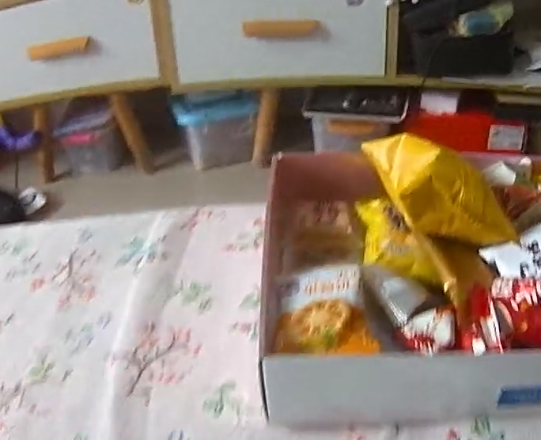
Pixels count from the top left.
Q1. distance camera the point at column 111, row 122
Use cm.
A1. Around 113.4 centimeters

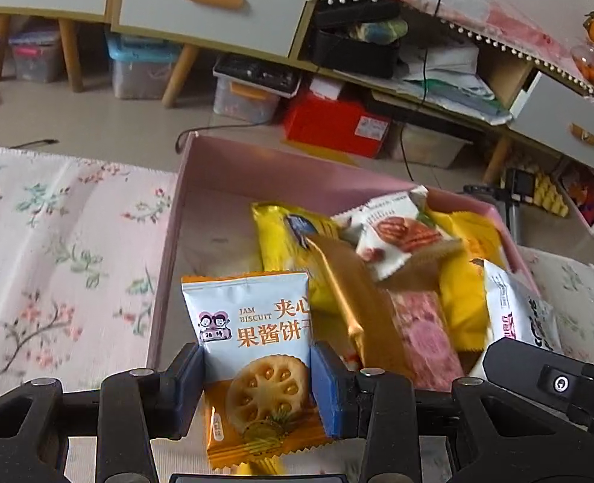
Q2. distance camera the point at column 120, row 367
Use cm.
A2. Around 20.8 centimeters

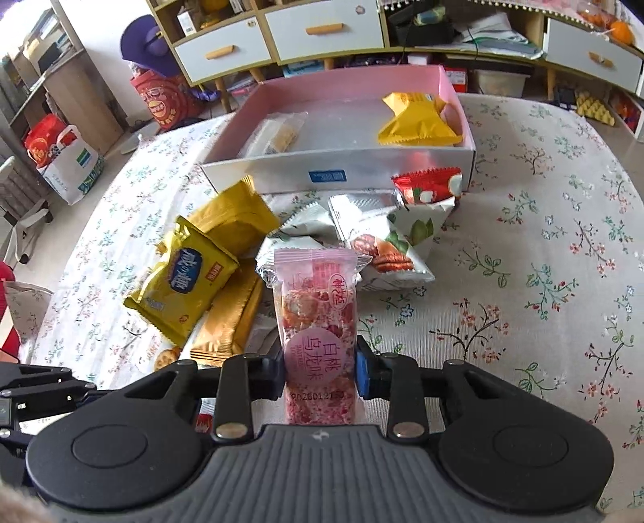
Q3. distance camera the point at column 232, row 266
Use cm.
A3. Around 21.8 centimeters

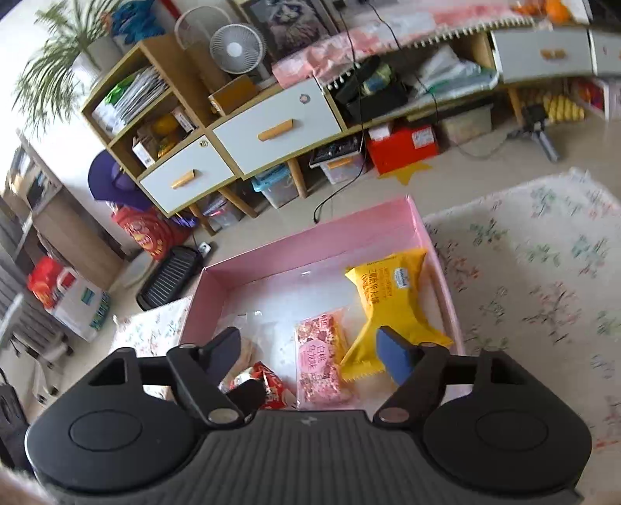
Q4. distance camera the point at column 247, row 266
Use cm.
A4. Around 32.8 centimeters

